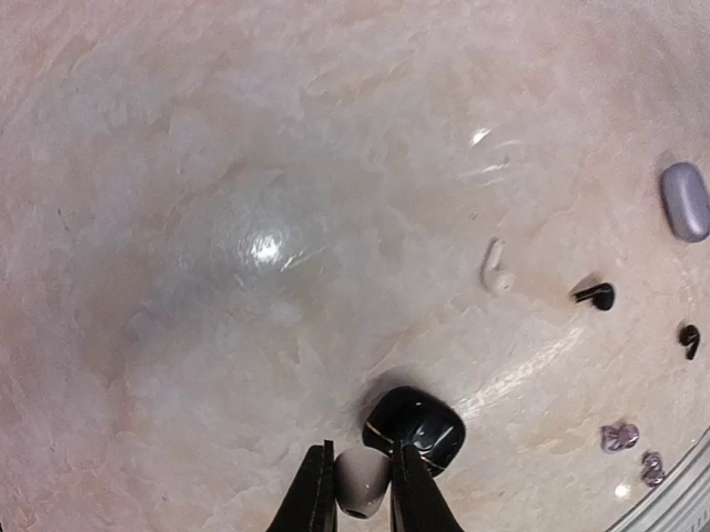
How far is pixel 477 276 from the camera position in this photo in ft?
0.666

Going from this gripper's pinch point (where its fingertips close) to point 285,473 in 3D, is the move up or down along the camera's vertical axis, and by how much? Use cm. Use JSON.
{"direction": "down", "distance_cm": 6.2}

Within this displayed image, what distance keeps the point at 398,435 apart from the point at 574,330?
0.123m

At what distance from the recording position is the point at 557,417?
0.207 m

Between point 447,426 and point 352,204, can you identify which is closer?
point 447,426

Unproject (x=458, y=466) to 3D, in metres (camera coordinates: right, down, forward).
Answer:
(0.059, 0.115, 0.201)

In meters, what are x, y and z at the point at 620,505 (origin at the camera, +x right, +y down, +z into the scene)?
(0.204, 0.184, 0.213)

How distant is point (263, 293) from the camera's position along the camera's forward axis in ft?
0.630

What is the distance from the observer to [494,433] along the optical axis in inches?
7.99

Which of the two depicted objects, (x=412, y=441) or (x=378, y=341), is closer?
(x=412, y=441)

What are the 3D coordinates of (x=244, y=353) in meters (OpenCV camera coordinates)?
(-0.056, 0.044, 0.190)

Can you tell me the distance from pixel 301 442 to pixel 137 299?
115 millimetres

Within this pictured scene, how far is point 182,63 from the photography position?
0.189 m

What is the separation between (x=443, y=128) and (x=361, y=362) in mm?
133

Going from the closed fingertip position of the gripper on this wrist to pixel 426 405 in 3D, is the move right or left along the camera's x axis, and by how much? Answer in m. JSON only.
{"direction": "right", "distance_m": 0.033}

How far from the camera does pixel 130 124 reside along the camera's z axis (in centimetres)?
18.6

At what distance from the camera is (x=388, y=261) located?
198mm

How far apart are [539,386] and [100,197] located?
0.896 ft

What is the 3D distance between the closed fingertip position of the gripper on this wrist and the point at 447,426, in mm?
95

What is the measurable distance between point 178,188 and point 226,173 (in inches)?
1.09

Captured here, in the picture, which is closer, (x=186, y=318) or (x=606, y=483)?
(x=186, y=318)

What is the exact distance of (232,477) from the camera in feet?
0.617

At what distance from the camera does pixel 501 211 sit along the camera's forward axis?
205 mm

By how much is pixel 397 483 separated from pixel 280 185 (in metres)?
0.155

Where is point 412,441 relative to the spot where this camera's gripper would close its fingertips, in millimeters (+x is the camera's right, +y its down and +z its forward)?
(25, 33, 79)
